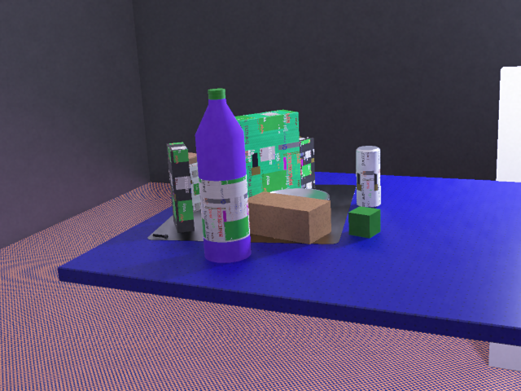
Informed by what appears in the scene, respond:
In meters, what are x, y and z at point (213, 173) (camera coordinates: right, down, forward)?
(-0.083, -0.038, 1.199)

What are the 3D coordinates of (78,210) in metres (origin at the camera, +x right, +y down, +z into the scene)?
(-1.314, 0.109, 4.894)

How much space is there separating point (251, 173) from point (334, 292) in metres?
0.507

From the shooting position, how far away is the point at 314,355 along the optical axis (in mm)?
2750

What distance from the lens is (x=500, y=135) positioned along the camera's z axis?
2351 mm

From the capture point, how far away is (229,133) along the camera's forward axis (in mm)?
1187

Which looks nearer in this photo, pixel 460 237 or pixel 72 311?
pixel 460 237

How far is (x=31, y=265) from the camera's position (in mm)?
3936

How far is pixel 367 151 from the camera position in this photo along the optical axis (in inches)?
58.36

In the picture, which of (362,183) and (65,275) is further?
(362,183)

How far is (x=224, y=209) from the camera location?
1215mm

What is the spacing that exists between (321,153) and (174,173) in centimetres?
367.6

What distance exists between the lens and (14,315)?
3275mm

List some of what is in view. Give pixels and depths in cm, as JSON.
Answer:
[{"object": "box", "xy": [289, 217], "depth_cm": 132.1}]

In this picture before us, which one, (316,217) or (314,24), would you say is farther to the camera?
(314,24)

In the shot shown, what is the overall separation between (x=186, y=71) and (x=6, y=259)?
80.86 inches

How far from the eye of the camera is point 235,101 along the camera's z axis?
517.6 centimetres

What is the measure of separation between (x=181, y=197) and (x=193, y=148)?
4079 millimetres
